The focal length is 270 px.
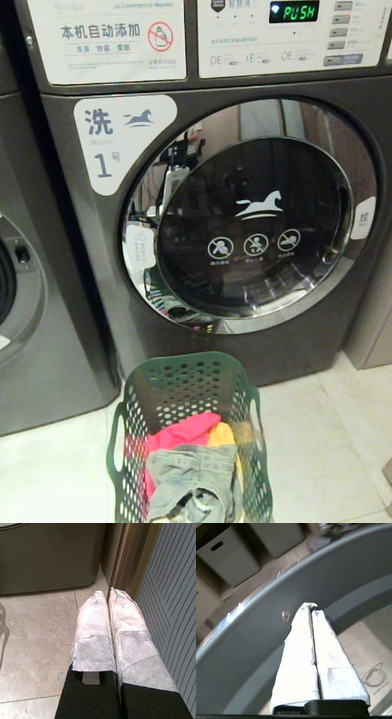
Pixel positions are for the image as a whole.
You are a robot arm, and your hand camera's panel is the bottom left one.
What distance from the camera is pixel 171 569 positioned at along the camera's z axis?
1.278 feet

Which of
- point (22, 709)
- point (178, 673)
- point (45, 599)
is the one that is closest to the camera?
point (178, 673)

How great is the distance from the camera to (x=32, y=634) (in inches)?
34.31

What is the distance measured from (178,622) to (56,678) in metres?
0.496

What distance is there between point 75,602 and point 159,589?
0.563 metres

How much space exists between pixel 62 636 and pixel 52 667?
11.4 centimetres

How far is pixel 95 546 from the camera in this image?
85.7cm

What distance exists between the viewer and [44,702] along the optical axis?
74.9 cm

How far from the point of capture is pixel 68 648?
855mm

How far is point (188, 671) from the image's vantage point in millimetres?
380

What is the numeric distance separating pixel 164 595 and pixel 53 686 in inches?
18.87

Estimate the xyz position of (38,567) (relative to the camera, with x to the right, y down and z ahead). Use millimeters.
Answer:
(-193, -172, 861)

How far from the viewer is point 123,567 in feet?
1.251

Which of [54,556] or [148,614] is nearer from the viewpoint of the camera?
[148,614]

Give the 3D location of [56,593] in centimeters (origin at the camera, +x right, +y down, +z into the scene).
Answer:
(-15.1, -10.3, 98.0)

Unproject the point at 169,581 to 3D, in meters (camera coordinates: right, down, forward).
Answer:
(0.103, -0.058, 0.399)

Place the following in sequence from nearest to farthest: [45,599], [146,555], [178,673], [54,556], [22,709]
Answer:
[178,673], [146,555], [22,709], [54,556], [45,599]

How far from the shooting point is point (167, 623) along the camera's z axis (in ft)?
1.378

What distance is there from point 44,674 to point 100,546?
436mm

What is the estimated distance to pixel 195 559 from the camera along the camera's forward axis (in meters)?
0.331

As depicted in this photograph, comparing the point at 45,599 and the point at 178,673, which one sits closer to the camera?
the point at 178,673

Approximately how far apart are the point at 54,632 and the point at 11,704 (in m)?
0.256
